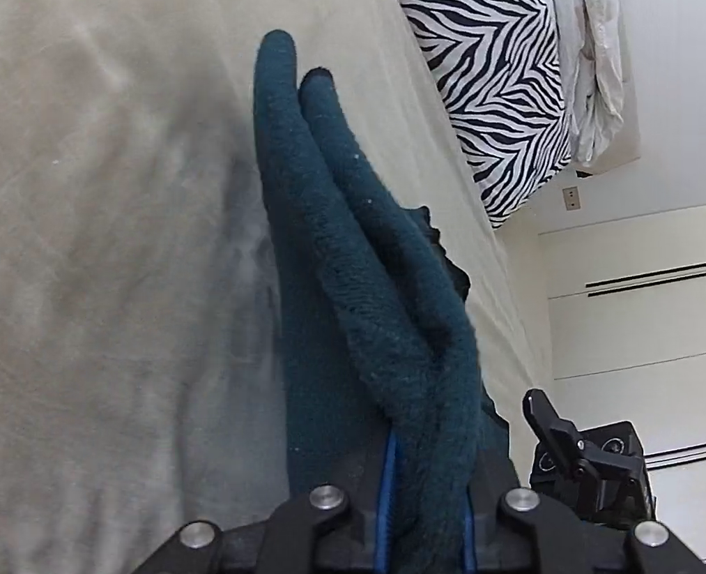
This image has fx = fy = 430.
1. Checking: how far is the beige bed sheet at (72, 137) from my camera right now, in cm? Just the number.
10.6
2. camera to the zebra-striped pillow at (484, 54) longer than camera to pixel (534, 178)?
No.
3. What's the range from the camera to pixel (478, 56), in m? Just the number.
0.579
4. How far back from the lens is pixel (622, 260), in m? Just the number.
2.038
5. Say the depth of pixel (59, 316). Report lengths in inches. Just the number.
3.9
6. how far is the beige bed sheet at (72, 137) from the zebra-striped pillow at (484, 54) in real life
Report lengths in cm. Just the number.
63.6
